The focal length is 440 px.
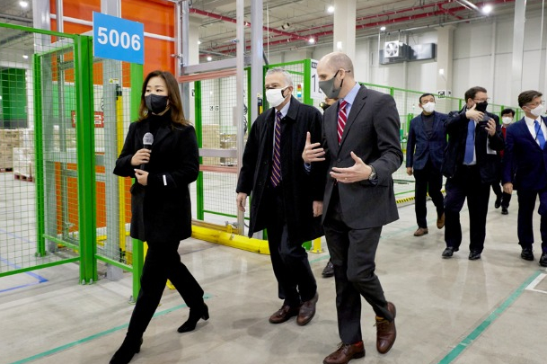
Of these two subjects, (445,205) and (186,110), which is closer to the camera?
(445,205)

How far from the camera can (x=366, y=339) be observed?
2992 millimetres

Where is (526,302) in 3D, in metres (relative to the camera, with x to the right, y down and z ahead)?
(2.11, 1.00, 3.72)

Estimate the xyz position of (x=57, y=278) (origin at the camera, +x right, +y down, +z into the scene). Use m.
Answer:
(-2.12, 0.94, 4.25)

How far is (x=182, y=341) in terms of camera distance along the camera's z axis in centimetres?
291

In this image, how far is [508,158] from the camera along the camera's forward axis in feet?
15.5

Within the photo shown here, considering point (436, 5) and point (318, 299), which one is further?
point (436, 5)

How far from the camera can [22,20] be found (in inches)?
725

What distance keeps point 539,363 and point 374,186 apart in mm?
1548

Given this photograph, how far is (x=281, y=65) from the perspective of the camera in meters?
5.38

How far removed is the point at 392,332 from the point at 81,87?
324 cm

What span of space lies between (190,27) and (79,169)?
15.8 metres

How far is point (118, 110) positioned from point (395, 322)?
2.89 m

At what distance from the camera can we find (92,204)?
4043 mm

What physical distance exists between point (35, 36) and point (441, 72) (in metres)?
18.9

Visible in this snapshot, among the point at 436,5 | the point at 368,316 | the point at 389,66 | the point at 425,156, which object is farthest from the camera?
the point at 389,66

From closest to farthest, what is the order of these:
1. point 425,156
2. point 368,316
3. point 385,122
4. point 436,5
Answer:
point 385,122
point 368,316
point 425,156
point 436,5

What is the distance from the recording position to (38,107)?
447cm

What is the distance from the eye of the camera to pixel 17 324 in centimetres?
320

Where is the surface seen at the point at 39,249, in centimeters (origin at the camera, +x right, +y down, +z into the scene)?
(-259, 75, 480)

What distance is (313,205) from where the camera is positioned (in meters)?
2.90

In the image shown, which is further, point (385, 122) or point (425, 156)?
point (425, 156)

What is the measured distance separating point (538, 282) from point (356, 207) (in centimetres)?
288
